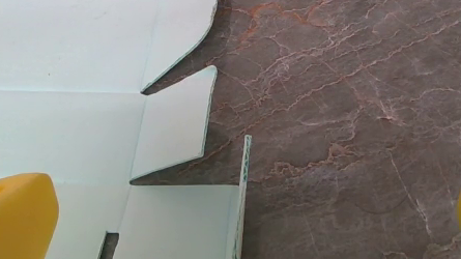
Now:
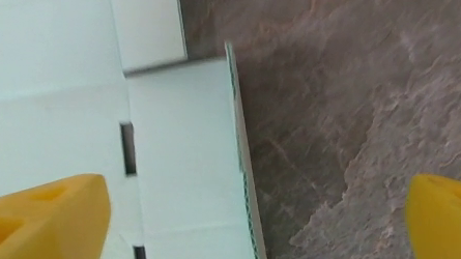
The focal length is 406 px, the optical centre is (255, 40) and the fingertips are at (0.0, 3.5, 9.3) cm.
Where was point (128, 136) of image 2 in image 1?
[110, 248]
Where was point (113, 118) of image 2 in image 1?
[101, 224]
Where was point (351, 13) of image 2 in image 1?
[367, 171]
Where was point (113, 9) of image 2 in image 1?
[143, 118]
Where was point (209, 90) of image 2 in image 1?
[210, 217]
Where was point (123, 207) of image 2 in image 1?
out of view
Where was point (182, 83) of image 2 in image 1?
[187, 200]
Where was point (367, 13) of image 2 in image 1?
[382, 174]
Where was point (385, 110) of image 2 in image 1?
out of view
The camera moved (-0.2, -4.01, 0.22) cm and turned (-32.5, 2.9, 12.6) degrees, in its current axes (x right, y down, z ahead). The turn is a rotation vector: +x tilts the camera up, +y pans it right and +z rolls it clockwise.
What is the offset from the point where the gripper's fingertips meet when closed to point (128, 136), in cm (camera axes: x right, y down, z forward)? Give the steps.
In image 1: (110, 248)
Lens distortion: small
Corrected for the turn = (110, 248) rotated by (32.5, -2.9, -12.6) degrees = (126, 30)
Parallax in y = 30 - 136 = -106 px
Pixels from centre = 30 - 40 = -10 px
Depth = (focal length × move down - pixels from centre × move ahead) / parallax = (406 × (-4.01) - (-10) × 0.22) / (-106) = (-1628.06 - (-2.2)) / (-106) = -1625.86 / (-106) = 15.3 cm
Right of the camera = (x - centre x) × depth / focal length = (128 - 255) × 15.3 / 406 = -4.8 cm
Down from the camera = (y - centre y) × depth / focal length = (136 - 40) × 15.3 / 406 = 3.6 cm
Offset = (right, down, depth) - fingertips = (-4.8, 3.6, 15.3) - (0.0, 3.5, 9.3) = (-4.8, 0.1, 6.0) cm
Between the fingers? no
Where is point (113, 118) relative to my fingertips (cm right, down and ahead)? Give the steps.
In image 1: (101, 224)
Lens distortion: small
Corrected for the turn = (101, 224) rotated by (32.5, -2.9, -12.6) degrees = (110, 13)
Parallax in y = 13 - 118 = -105 px
Pixels from centre = 13 - 40 = -27 px
Depth = (focal length × move down - pixels from centre × move ahead) / parallax = (406 × (-4.01) - (-27) × 0.22) / (-105) = (-1628.06 - (-5.94)) / (-105) = -1622.12 / (-105) = 15.4 cm
Right of the camera = (x - centre x) × depth / focal length = (113 - 255) × 15.4 / 406 = -5.4 cm
Down from the camera = (y - centre y) × depth / focal length = (118 - 40) × 15.4 / 406 = 3.0 cm
Offset = (right, down, depth) - fingertips = (-5.4, 3.0, 15.4) - (0.0, 3.5, 9.3) = (-5.4, -0.5, 6.1) cm
Between the fingers? no
